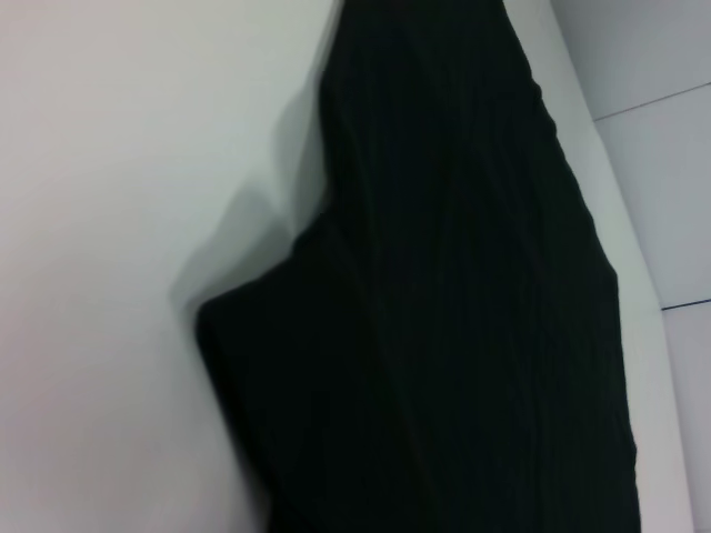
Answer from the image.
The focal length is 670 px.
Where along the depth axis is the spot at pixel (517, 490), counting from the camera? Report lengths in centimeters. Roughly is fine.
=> 35 cm
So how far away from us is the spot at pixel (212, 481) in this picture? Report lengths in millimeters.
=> 167 mm
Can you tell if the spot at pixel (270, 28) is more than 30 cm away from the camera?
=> No
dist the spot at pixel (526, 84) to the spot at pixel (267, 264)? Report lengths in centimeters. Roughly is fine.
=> 43 cm
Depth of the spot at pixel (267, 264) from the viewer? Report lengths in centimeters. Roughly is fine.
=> 21 cm
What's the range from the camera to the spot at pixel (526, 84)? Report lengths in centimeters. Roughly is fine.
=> 57 cm
